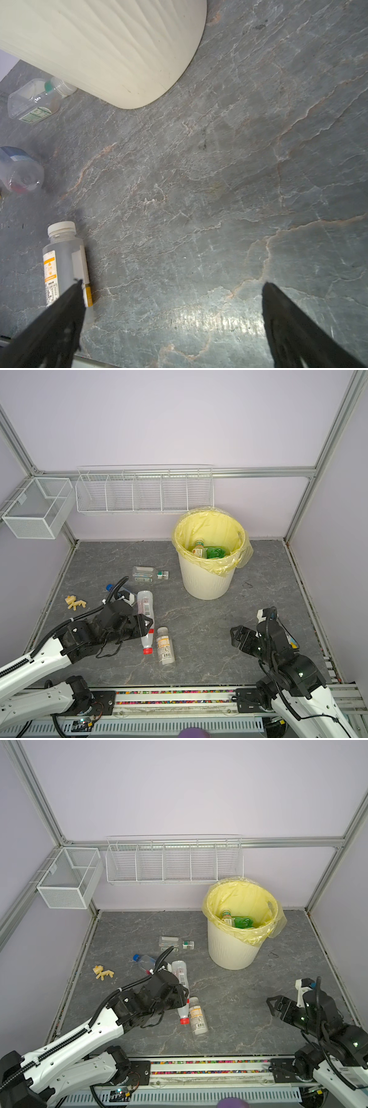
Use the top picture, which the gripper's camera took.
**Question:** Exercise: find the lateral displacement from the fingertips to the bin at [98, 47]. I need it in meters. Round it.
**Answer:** left: 0.07

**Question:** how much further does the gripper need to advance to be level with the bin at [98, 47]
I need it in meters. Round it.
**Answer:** 0.18

